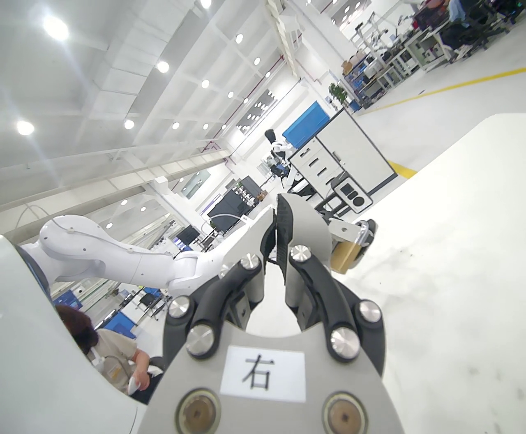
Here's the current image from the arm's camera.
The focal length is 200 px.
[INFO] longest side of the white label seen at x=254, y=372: 2.2cm
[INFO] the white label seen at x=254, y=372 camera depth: 5.0cm
